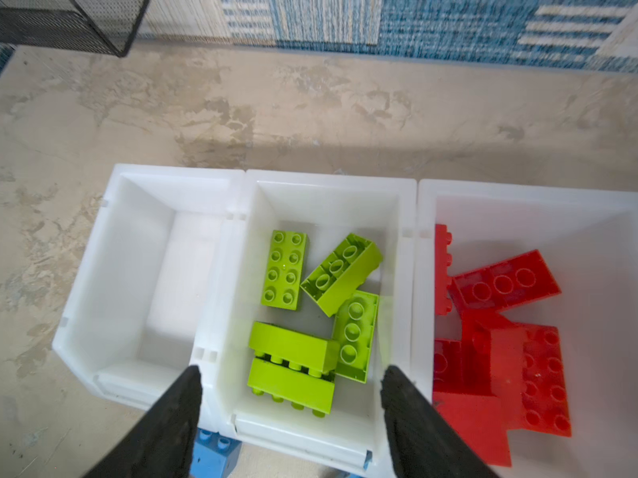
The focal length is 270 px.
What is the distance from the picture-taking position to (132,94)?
0.341 m

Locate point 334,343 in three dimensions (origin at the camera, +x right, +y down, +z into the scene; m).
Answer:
(0.010, 0.071, 0.199)

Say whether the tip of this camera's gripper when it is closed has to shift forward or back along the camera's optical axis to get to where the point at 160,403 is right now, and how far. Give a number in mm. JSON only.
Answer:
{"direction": "back", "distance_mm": 22}

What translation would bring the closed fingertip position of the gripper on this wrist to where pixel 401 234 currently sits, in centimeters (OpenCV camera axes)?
(6.1, -5.2, 7.9)

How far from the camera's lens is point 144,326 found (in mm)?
250

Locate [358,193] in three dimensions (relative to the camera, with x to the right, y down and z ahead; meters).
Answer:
(0.026, -0.029, 0.187)

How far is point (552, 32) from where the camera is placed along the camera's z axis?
28.3 centimetres

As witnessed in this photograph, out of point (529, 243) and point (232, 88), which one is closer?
point (529, 243)

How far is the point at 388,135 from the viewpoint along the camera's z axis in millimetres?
283

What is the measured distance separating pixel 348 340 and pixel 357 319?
0.69 inches

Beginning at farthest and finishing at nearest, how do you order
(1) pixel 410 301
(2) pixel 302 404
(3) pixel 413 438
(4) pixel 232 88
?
(4) pixel 232 88 > (2) pixel 302 404 > (1) pixel 410 301 > (3) pixel 413 438

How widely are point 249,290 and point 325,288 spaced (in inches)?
2.31

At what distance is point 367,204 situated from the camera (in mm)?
202

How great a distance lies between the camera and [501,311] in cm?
20.7

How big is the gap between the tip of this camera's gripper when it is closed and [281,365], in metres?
0.117

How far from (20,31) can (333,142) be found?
34.2 cm

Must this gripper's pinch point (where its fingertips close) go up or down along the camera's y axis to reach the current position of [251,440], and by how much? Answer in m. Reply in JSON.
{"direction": "down", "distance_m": 0.085}

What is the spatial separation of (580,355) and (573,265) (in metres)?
0.054

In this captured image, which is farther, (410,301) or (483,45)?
(483,45)

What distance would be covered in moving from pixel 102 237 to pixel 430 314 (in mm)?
241

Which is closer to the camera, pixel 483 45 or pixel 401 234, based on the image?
pixel 401 234

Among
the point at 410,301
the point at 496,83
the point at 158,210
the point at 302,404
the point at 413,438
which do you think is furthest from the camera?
the point at 496,83

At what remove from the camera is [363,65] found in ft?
1.019

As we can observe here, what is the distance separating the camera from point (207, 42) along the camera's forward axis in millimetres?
355

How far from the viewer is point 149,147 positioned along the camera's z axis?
0.312 meters

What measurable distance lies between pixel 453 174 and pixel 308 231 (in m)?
0.143

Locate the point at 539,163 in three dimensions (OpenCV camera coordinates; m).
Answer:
(0.194, -0.063, 0.260)
